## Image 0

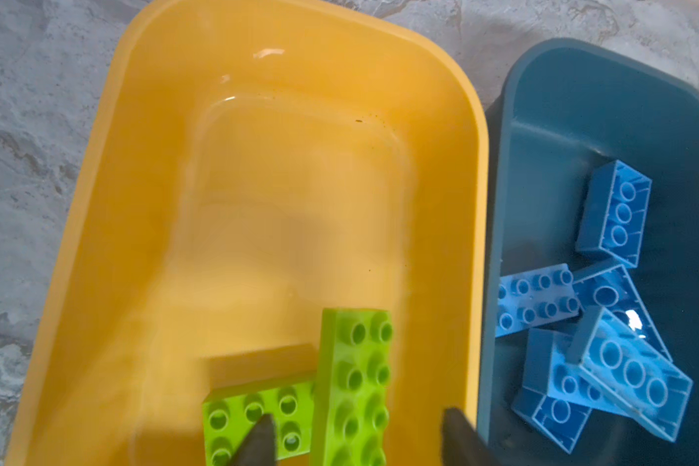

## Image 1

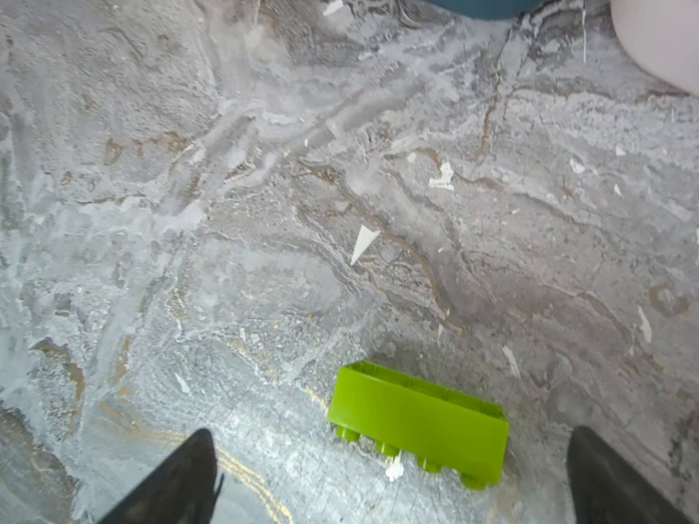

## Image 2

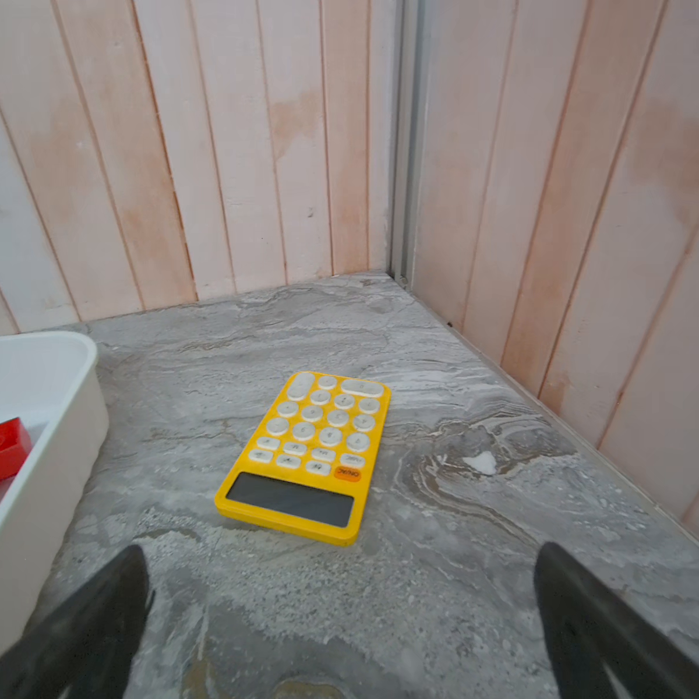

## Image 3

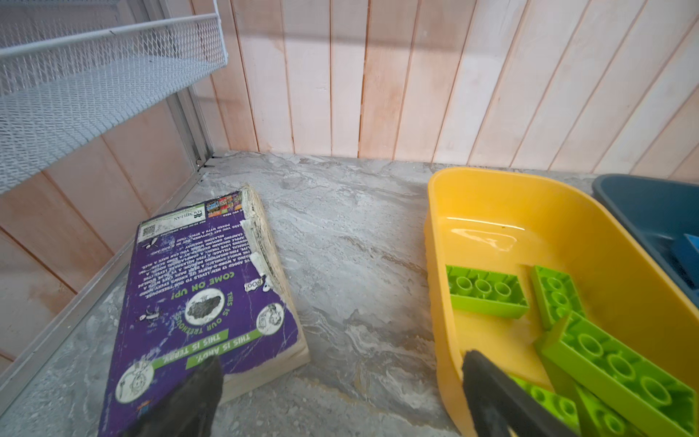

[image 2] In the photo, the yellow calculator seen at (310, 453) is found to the left of the gripper.
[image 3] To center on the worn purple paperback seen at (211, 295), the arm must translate left.
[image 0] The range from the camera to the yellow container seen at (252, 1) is 14.8 centimetres.
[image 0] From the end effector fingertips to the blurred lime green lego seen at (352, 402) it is 5.4 centimetres.
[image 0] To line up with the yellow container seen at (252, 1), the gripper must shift left.
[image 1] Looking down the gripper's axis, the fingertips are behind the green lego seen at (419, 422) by 3.2 centimetres.
